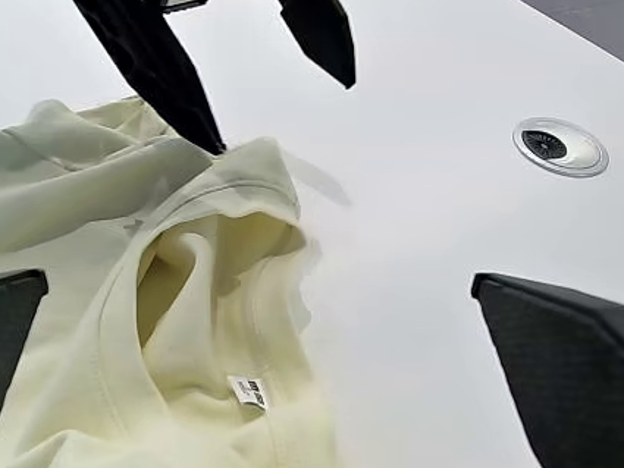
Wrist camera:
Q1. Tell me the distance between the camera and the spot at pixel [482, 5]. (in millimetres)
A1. ~460 mm.

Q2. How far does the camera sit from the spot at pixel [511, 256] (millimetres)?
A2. ~252 mm.

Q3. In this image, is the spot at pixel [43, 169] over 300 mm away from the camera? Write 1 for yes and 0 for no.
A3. 0

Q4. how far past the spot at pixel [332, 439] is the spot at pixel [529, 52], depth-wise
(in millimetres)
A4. ~240 mm.

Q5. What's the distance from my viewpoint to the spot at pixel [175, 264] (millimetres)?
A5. ~198 mm.

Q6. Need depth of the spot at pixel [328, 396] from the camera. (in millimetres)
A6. ~185 mm.

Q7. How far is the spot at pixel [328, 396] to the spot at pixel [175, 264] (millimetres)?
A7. ~89 mm.

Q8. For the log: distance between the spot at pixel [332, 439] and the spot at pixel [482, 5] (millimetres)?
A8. ~445 mm.

